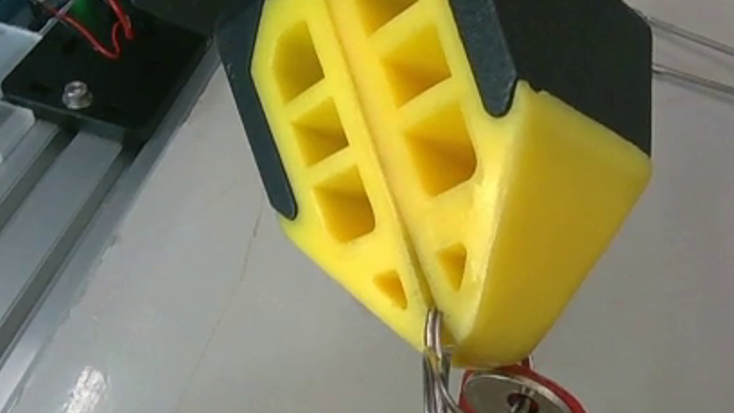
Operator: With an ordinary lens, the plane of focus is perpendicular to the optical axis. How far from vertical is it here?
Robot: ~48 deg
